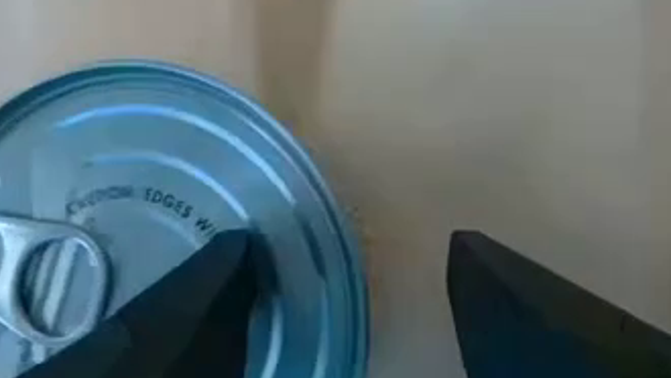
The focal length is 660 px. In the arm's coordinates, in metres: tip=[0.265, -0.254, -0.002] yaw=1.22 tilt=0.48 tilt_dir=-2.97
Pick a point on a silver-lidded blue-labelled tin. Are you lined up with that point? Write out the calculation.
Silver-lidded blue-labelled tin: pixel (133, 155)
Spot straight below the gripper: (358, 264)
Gap right in the picture ≈ -0.036 m
Gap up in the picture ≈ 0.019 m
Picture right, in the arm's axes = (cos(yaw), sin(yaw)) = (cos(1.22), sin(1.22)) = (0.344, 0.939)
Picture up, in the arm's axes = (-sin(yaw), cos(yaw)) = (-0.939, 0.344)
Move = gap right × picture right + gap up × picture up = -0.036 × (0.344, 0.939) + 0.019 × (-0.939, 0.344) = (-0.030, -0.027) m
Goal = tip + move = (0.265, -0.254) + (-0.030, -0.027) = (0.235, -0.281) m
Distance to move = √((-0.030)² + (-0.027)²) = 0.040 m
Lined up (within 0.02 m)? 0.040 ≥ 0.02, so no
